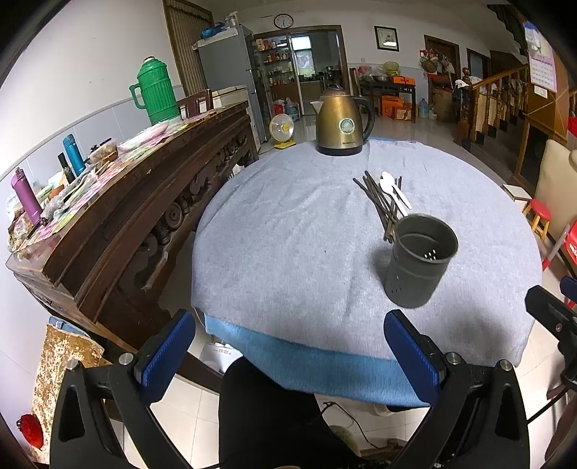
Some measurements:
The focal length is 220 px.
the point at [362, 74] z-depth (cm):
309.3
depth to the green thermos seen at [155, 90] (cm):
55.5
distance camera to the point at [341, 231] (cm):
38.7
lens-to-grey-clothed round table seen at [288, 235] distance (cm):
40.4
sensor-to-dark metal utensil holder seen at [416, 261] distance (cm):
20.2
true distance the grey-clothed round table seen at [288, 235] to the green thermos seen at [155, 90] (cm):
76.3
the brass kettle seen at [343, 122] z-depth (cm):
57.2
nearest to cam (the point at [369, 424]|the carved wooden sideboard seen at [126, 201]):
carved wooden sideboard seen at [126, 201]
